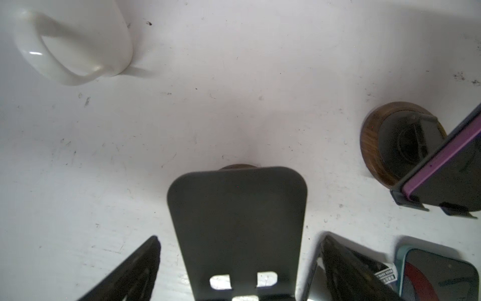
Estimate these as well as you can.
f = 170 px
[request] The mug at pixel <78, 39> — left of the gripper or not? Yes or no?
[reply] Yes
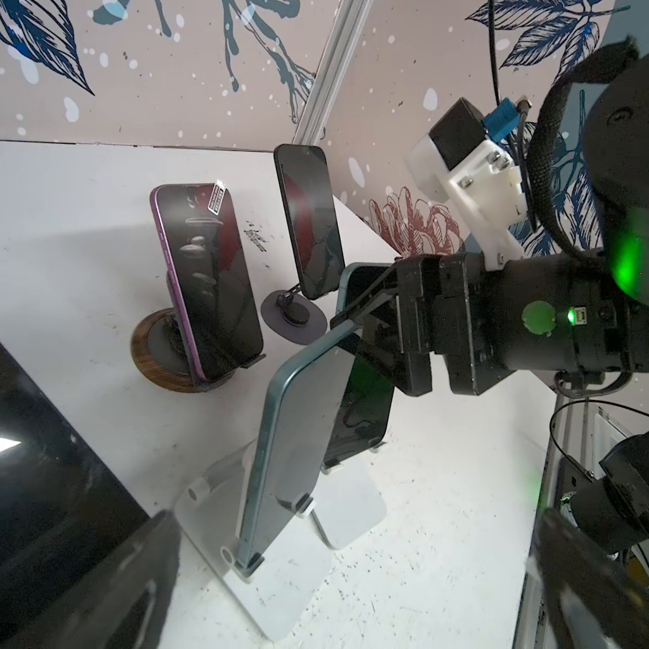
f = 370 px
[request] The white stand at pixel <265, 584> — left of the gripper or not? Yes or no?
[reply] Yes
